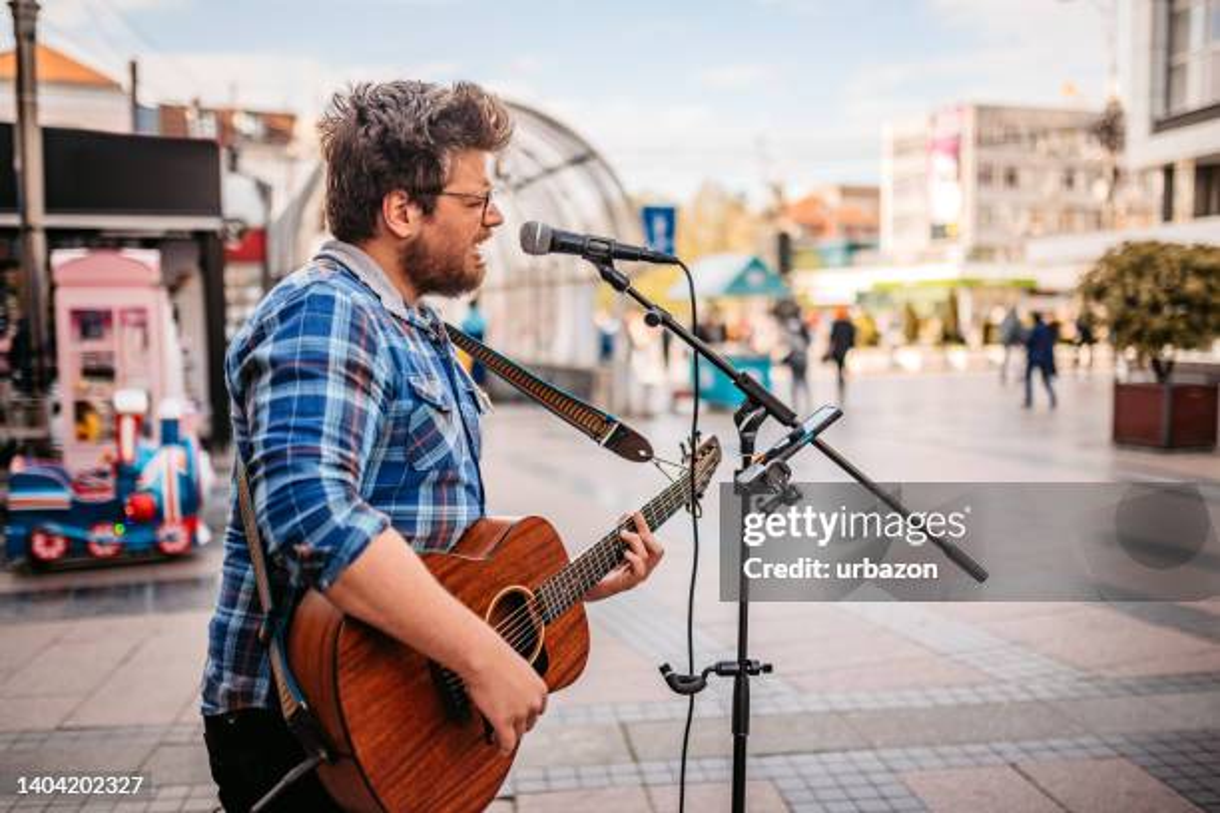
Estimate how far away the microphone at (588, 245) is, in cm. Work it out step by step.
Edge pixels: (520, 228), (674, 263)
Actual size across the line of sight ≈ 35.1 cm
Apparent size = √((674 - 520)² + (263 - 228)²) = 158 px
Focal length ≈ 1080 px
Depth = focal length · actual size / apparent size = 1080 · 35.1 / 158 = 239.9 cm
